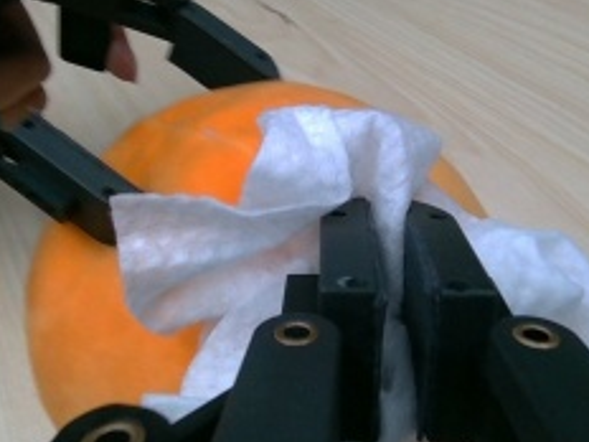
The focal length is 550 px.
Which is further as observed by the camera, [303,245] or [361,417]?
[303,245]

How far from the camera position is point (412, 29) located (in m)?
0.343

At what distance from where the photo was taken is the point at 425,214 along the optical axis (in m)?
0.096

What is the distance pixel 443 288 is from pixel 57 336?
0.085 metres

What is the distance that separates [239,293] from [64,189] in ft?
0.175

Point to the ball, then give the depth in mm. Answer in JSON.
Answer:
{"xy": [79, 308], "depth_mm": 119}

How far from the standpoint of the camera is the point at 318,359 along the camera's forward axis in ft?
0.210

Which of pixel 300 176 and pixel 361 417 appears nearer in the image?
pixel 361 417

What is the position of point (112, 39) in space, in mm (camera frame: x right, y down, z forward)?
(-67, -68, 208)

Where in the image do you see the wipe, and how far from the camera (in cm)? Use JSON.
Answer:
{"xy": [209, 242], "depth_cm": 9.9}

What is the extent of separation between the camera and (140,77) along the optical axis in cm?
34.5

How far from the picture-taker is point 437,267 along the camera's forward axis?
0.257 feet

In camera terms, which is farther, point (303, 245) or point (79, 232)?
point (79, 232)

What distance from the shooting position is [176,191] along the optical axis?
0.126 metres

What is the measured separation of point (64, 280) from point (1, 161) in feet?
0.126

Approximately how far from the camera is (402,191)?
10.8 cm

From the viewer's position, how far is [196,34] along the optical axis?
0.179 m

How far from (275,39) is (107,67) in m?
0.159

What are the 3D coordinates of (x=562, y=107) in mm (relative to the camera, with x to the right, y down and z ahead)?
(137, -58, 273)
